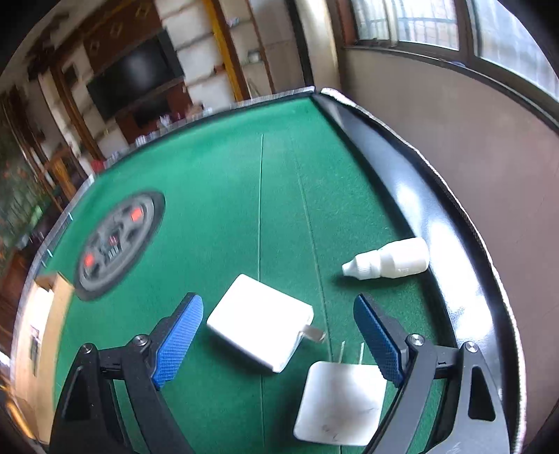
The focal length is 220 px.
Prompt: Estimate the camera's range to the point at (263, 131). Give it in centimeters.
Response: 37.7

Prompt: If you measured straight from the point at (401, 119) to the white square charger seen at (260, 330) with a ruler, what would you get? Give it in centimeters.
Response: 142.0

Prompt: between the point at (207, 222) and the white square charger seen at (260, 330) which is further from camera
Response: point at (207, 222)

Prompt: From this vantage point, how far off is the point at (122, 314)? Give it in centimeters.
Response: 17.8

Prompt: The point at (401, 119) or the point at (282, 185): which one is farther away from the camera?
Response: point at (401, 119)

